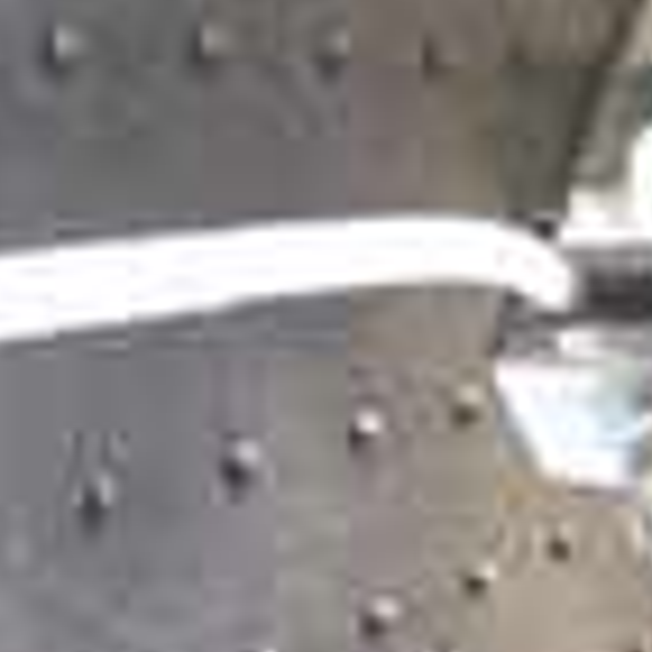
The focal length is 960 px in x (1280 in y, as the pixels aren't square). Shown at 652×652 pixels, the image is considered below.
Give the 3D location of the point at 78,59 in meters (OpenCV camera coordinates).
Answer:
(-0.035, -0.028, 0.132)

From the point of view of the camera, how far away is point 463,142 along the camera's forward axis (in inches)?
6.93

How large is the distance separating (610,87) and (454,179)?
5.0 centimetres

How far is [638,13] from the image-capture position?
0.681 feet

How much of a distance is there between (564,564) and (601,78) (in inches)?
3.10

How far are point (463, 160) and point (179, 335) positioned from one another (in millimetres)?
63

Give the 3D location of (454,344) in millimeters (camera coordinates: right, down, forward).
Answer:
(23, 2, 173)

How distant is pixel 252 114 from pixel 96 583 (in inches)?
2.31

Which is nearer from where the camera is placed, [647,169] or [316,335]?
[316,335]

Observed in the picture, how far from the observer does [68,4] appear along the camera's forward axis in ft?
0.431

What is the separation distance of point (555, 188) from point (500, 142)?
1.7 centimetres

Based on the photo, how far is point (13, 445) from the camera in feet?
0.411

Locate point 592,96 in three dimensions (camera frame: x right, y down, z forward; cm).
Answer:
(5.7, -3.7, 19.9)

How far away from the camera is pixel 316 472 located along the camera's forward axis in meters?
0.154

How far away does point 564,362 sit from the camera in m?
0.126

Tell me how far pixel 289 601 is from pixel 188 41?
6.7 cm

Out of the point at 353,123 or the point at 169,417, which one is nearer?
the point at 169,417

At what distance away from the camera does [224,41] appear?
0.480 ft

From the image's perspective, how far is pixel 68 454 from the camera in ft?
0.426

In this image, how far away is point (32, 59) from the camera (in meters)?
0.128

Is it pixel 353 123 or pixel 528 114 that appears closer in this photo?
pixel 353 123

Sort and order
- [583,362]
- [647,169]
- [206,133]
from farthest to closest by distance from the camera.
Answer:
[647,169], [206,133], [583,362]

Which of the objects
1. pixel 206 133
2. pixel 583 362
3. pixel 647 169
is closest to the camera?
pixel 583 362
